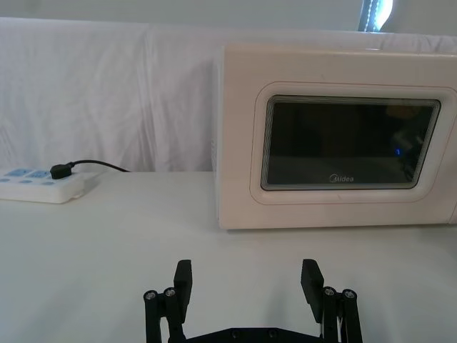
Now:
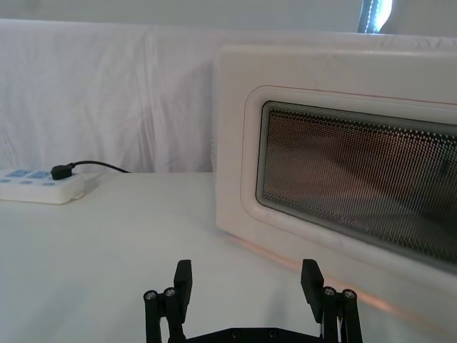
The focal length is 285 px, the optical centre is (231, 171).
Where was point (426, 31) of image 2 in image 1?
[426, 29]
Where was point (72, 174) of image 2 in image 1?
[71, 173]
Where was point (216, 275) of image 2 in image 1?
[216, 274]
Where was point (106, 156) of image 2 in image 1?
[105, 155]
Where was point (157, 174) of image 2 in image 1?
[157, 173]
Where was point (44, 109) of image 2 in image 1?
[43, 108]
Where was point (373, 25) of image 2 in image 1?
[373, 24]
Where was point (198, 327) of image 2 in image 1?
[198, 326]
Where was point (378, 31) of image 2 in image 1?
[379, 30]
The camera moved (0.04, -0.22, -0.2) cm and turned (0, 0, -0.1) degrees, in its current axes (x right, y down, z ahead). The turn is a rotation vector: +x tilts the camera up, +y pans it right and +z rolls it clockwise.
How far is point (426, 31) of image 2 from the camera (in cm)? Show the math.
In image 1: (426, 29)
Lens distortion: small
With the camera's turn undone = (426, 29) rotated by (0, 0, 0.1) degrees = (426, 29)
Parallax in y = 29 - 31 = -2 px, too small to triangulate
Depth by eye: about 86.0 cm
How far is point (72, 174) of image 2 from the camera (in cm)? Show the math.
In image 1: (71, 173)
Lens distortion: small
With the camera's turn undone = (71, 173) rotated by (0, 0, 0.1) degrees = (71, 173)
Parallax in x = 71 - 72 = -1 px, too small to triangulate
Depth by eye: about 52.1 cm
